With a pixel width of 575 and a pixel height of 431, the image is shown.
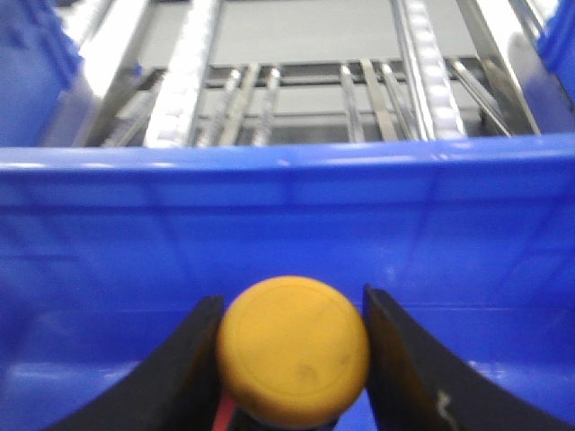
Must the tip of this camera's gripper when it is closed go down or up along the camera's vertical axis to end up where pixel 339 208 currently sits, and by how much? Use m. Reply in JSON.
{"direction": "up", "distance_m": 0.030}

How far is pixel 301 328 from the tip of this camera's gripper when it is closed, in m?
0.010

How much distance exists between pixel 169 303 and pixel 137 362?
0.045 metres

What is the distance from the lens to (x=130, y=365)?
31.4 centimetres

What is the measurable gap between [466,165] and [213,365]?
159 millimetres

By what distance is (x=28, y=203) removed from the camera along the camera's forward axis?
23.7cm

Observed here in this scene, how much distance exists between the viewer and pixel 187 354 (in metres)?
0.084

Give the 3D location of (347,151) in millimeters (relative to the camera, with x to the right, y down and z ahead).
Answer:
(30, -26, 212)

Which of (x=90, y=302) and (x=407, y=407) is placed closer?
(x=407, y=407)

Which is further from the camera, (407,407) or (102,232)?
(102,232)

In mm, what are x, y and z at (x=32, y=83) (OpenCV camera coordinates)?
(-250, -120, 444)

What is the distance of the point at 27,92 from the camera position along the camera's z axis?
0.435 metres

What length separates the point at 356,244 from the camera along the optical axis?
25.9cm

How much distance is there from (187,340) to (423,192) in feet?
0.536

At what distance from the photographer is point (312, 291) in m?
0.114

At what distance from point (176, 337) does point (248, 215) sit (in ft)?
0.492

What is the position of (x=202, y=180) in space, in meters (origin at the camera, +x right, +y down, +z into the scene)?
(-0.041, -0.012, 0.218)

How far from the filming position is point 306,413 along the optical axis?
9.6 cm

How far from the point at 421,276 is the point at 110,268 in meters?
0.200

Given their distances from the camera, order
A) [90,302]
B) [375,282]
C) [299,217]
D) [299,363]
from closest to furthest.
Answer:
[299,363] → [299,217] → [375,282] → [90,302]

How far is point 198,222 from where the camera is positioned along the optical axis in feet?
0.802

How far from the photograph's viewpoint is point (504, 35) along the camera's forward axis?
0.514m

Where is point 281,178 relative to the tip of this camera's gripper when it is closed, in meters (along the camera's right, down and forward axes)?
(-0.005, -0.045, 0.099)

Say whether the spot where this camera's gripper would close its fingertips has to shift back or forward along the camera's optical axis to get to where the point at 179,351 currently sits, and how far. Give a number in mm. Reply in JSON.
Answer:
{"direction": "back", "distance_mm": 31}

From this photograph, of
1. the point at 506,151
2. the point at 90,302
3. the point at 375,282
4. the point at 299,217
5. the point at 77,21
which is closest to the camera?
the point at 506,151
